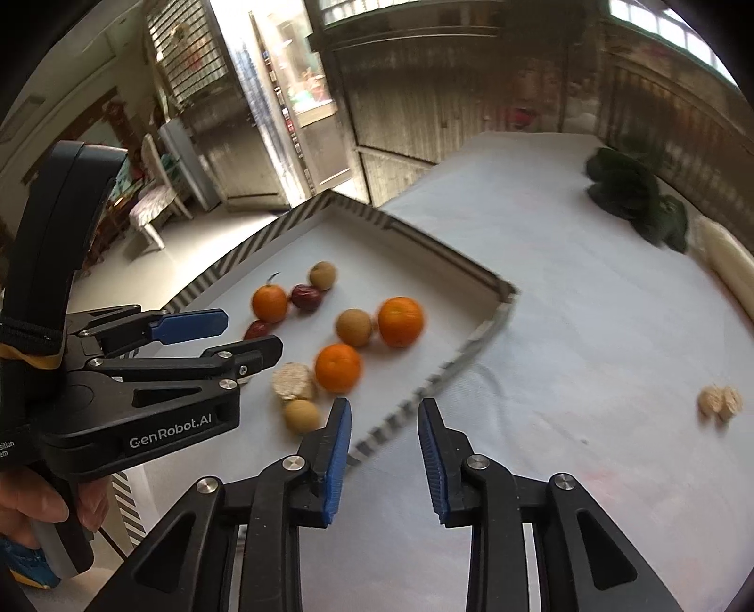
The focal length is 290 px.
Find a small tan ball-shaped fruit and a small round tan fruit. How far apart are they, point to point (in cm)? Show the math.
Small tan ball-shaped fruit: pixel (299, 413), depth ≈ 16.6 cm
Small round tan fruit: pixel (352, 324), depth ≈ 19.4 cm
Offset across the image ≈ 6.2 cm
Depth offset = 19.4 − 16.6 = 2.8 cm
Distance = √(offset across the image² + depth offset²) = √(6.2² + 2.8²) = 6.8 cm
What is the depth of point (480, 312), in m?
0.204
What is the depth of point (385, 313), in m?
0.188
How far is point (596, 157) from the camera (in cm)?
23.4
